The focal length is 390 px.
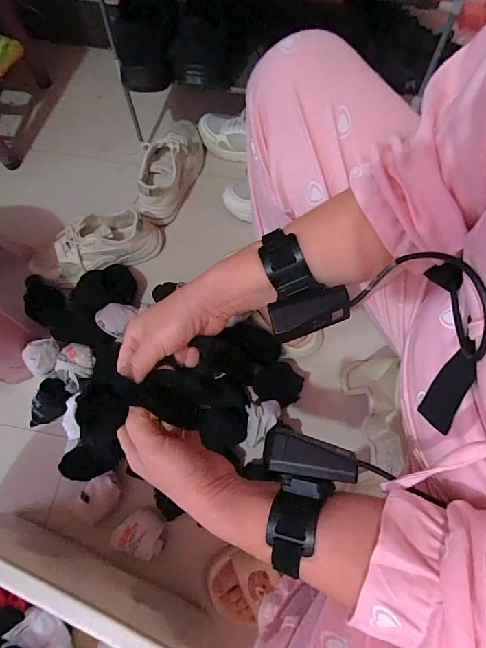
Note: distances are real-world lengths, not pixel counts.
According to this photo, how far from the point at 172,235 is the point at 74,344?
0.292 metres

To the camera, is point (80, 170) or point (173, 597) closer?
point (173, 597)

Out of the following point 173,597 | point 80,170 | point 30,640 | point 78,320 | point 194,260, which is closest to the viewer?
point 30,640

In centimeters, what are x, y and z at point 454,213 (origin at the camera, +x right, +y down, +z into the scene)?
(15.5, -8.1, 28.7)

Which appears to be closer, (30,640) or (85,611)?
(85,611)

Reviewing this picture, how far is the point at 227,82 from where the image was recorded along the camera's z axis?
2.415 ft

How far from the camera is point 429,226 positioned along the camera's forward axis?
11.83 inches

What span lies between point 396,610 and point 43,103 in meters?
1.250

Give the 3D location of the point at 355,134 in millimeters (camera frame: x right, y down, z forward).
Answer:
(101, -171, 354)

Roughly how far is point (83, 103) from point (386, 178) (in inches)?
37.35

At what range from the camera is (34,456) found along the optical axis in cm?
68.9

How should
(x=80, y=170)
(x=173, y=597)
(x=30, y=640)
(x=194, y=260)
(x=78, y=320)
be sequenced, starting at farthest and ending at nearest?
(x=80, y=170), (x=194, y=260), (x=78, y=320), (x=173, y=597), (x=30, y=640)

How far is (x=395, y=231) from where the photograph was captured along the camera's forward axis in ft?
1.049

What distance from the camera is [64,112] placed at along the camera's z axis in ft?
3.195

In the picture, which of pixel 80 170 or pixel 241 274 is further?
pixel 80 170

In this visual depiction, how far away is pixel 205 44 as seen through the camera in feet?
2.304

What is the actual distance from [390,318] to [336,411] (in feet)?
0.975

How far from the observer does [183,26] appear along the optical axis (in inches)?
26.73

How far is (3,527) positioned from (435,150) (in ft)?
2.225

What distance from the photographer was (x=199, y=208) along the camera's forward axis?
84.6 centimetres

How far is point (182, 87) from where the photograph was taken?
2.369 feet

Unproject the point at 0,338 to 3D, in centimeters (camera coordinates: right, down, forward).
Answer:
(-41.5, 2.4, 67.2)

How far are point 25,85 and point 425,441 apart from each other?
1.189 meters
